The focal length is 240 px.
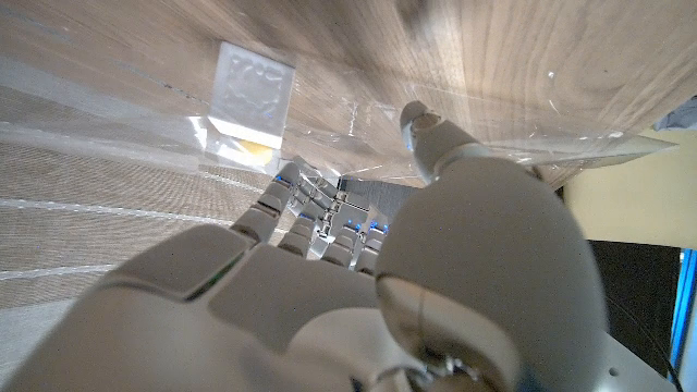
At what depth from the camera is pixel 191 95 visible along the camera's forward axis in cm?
30.9

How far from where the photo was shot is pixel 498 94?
0.16 meters

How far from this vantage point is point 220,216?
681mm

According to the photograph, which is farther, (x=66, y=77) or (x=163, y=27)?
(x=66, y=77)

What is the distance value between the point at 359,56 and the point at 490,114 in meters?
0.11

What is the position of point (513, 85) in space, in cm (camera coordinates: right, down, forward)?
(10.3, -6.6, 14.7)

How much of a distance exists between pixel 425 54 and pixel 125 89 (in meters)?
0.43

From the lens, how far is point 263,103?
190 millimetres

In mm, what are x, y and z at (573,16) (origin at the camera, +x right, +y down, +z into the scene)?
(92, -69, 97)

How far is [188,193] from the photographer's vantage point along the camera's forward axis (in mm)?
605

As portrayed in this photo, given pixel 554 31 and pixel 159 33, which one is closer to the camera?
pixel 554 31

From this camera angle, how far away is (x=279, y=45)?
15.7 centimetres

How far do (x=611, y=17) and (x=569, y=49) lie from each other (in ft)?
0.06

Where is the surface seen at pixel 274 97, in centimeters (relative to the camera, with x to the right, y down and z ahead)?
(-5.4, -7.6, 19.0)

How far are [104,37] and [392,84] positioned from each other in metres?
0.24

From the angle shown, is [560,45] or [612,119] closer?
[560,45]

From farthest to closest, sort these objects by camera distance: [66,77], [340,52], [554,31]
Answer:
1. [66,77]
2. [340,52]
3. [554,31]

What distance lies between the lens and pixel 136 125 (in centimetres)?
49.5

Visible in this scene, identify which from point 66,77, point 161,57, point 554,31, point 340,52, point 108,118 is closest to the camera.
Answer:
point 554,31

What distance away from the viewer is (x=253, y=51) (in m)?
0.17

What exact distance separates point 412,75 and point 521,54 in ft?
0.19

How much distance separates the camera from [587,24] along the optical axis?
0.10m

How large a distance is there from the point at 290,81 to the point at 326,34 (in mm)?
60
